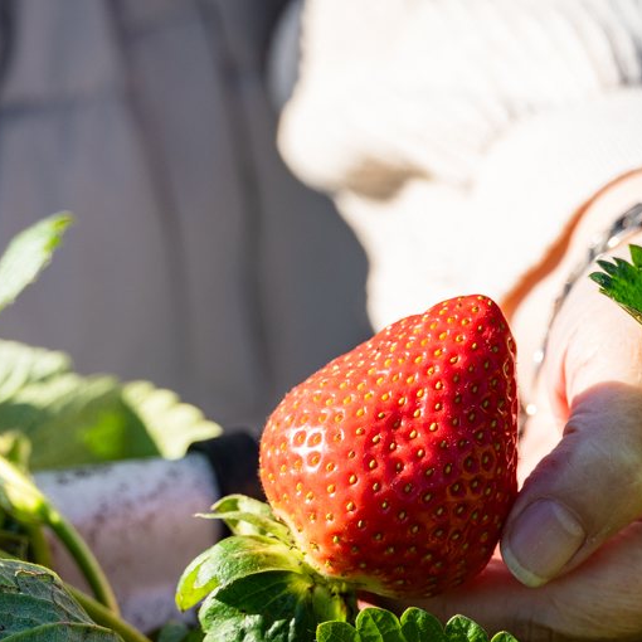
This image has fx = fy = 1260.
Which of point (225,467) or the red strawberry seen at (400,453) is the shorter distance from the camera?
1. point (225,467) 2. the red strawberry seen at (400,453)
2
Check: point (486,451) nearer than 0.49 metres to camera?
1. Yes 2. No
1
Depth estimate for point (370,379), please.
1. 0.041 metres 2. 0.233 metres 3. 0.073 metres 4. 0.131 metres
2
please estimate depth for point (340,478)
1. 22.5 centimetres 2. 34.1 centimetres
1
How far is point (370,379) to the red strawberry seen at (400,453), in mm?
16 millimetres
